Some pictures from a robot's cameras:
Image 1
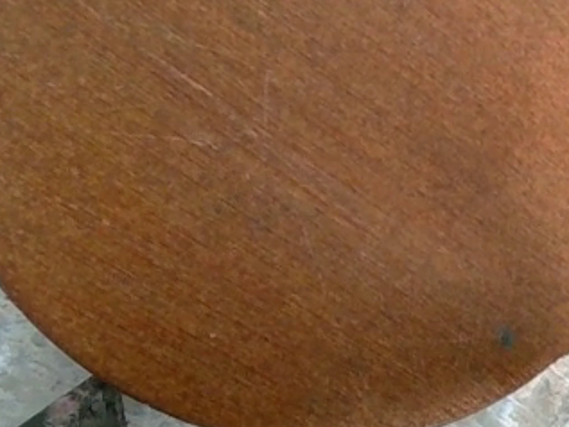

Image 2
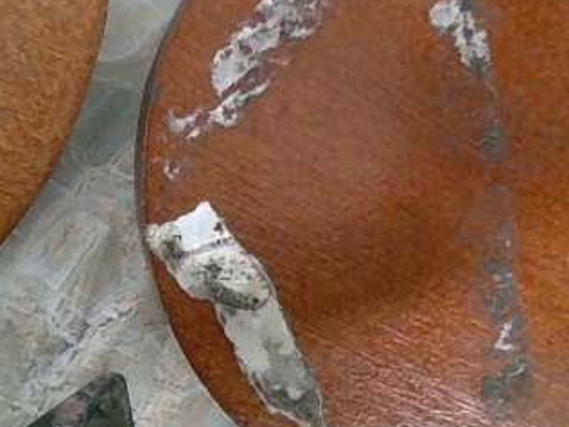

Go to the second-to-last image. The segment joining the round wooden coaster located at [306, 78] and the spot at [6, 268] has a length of 4 cm.
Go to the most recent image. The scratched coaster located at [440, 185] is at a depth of 11 cm.
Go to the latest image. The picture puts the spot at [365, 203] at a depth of 11 cm.
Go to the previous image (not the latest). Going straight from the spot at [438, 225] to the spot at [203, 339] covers 4 cm.
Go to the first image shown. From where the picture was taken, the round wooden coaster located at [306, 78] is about 9 cm away.
